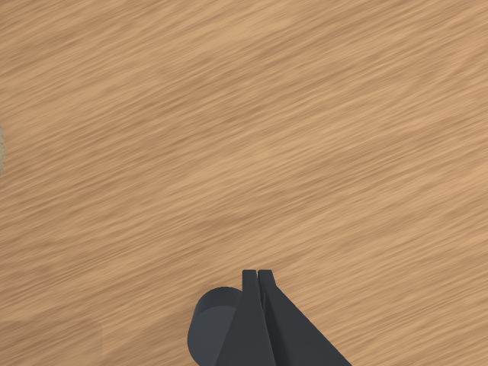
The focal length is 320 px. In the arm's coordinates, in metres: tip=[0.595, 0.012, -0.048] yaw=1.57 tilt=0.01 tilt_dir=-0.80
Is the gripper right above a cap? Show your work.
Cap: pixel (211, 324)
Going straight down, the gripper lands at: (252, 255)
Error right in the image ≈ -0.023 m
Error up in the image ≈ -0.031 m
Image right, in the arm's axes = (cos(yaw), sin(yaw)) = (cos(1.57), sin(1.57)) = (0.001, 1.000)
Image up, in the arm's axes = (-sin(yaw), cos(yaw)) = (-1.000, 0.001)
Move = error right × image right + error up × image up = -0.023 × (0.001, 1.000) + (-0.031) × (-1.000, 0.001) = (0.031, -0.023) m
Goal = tip + move = (0.595, 0.012) + (0.031, -0.023) = (0.626, -0.011) m
Length of the move = √(0.031² + (-0.023)²) = 0.039 m
Lined up (within 0.02 m)? 0.039 ≥ 0.02, so no
